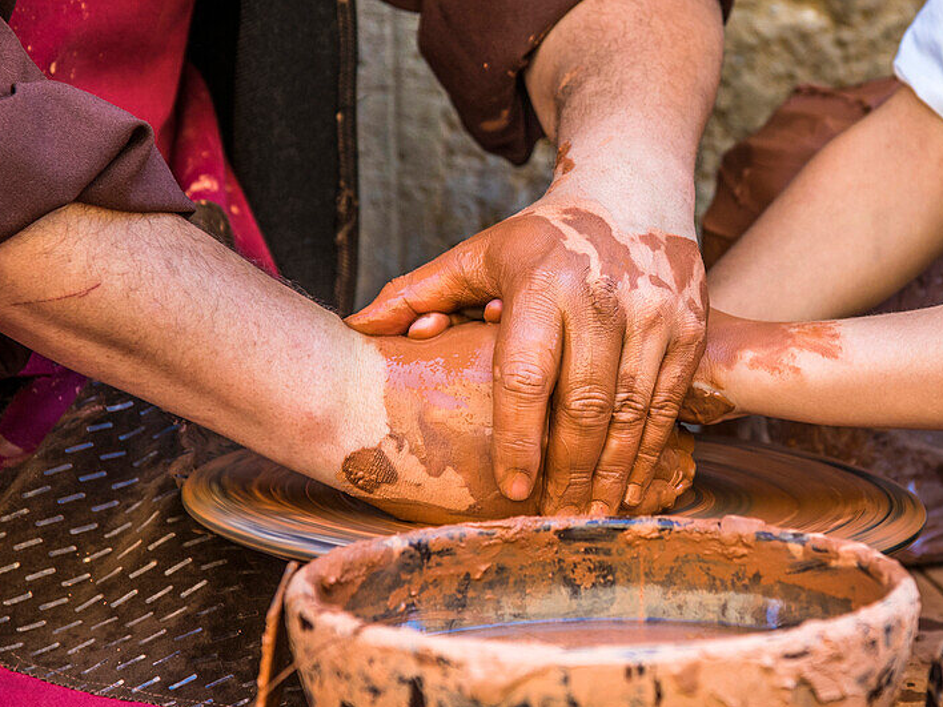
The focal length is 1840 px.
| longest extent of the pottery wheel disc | 30.0 centimetres |
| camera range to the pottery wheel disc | 79.9 centimetres |
